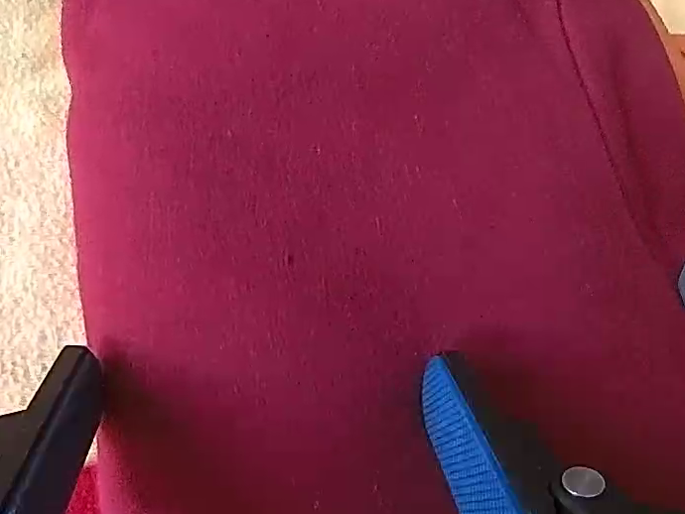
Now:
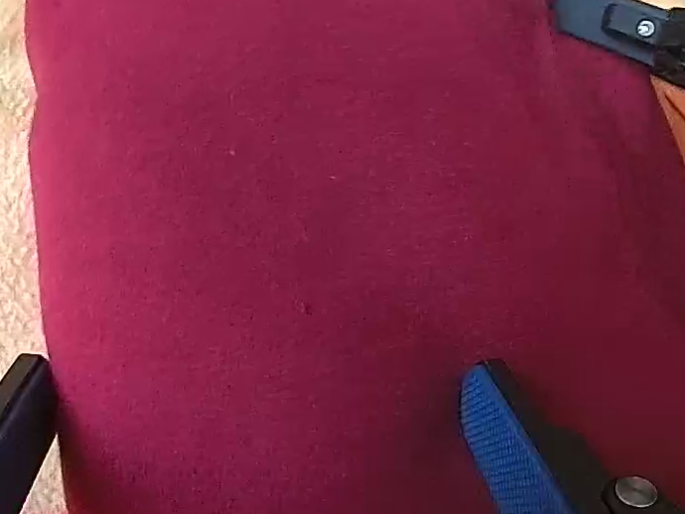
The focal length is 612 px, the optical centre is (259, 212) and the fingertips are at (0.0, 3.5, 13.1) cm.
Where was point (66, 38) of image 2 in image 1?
[96, 51]
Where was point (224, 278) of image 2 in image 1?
[231, 254]
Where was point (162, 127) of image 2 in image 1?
[172, 127]
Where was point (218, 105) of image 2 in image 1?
[221, 106]
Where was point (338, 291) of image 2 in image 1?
[332, 264]
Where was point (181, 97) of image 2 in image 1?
[188, 100]
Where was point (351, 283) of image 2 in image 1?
[345, 258]
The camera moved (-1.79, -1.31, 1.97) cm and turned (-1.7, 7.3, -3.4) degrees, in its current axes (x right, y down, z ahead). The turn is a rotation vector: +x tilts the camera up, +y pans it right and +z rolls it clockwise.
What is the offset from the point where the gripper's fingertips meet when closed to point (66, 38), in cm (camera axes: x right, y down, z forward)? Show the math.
Match in image 1: (96, 51)
Lens distortion: large, but it mostly cancels out here
Corrected for the turn = (96, 51) rotated by (1.7, -7.3, 3.4) degrees = (18, 12)
Disparity in x = 18 - 66 = -48 px
Pixels from centre = 18 - 259 = -241 px
Depth = (focal length · move right - pixels from centre · move ahead) / disparity = (612 · (-1.79) - (-241) · 1.97) / (-48) = (-1095.48 - (-474.77)) / (-48) = -620.71 / (-48) = 12.9 cm
Right of the camera ≈ -4.4 cm
Down from the camera ≈ -4.0 cm
Offset = (right, down, depth) - fingertips = (-4.4, -4.0, 12.9) - (0.0, 3.5, 13.1) = (-4.4, -7.5, -0.2) cm
Is that point where the fingertips would close? no
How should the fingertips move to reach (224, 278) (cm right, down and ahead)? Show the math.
Match in image 1: (231, 254)
Lens distortion: small
Corrected for the turn = (231, 254) rotated by (1.7, -7.3, 3.4) degrees = (150, 232)
Disparity in x = 150 - 224 = -74 px
Pixels from centre = 150 - 259 = -109 px
Depth = (focal length · move right - pixels from centre · move ahead) / disparity = (612 · (-1.79) - (-109) · 1.97) / (-74) = (-1095.48 - (-214.73)) / (-74) = -880.75 / (-74) = 11.9 cm
Right of the camera = (x - centre x) · depth / focal length = (224 - 259) · 11.9 / 612 = -0.7 cm
Down from the camera = (y - centre y) · depth / focal length = (278 - 212) · 11.9 / 612 = 1.3 cm
Offset = (right, down, depth) - fingertips = (-0.7, 1.3, 11.9) - (0.0, 3.5, 13.1) = (-0.7, -2.2, -1.2) cm
Is that point where the fingertips would close? no
